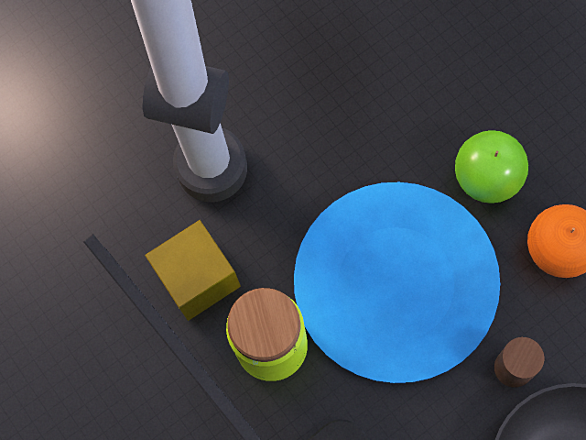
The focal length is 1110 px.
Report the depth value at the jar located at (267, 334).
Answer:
38.3 in
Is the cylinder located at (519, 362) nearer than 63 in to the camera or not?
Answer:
yes
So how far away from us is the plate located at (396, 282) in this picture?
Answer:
43.1 in
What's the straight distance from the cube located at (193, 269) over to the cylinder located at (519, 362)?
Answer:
12.3 in
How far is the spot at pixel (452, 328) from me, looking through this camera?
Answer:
42.3 in
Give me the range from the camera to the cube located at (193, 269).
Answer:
41.2 in
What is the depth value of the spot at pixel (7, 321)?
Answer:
43.5 in
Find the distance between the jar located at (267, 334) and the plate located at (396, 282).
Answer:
7.0 in
